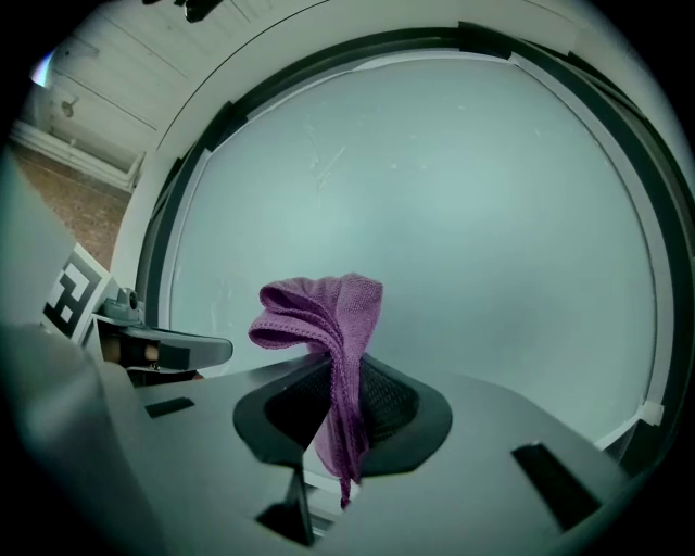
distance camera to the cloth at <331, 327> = 9.8cm.
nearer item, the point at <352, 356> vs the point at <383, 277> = The point at <352, 356>.
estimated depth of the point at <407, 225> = 22.4cm.
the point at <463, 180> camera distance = 20.3cm.
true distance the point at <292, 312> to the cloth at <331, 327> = 2.8cm.
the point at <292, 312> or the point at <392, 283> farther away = The point at <392, 283>.
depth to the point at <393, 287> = 21.7cm.
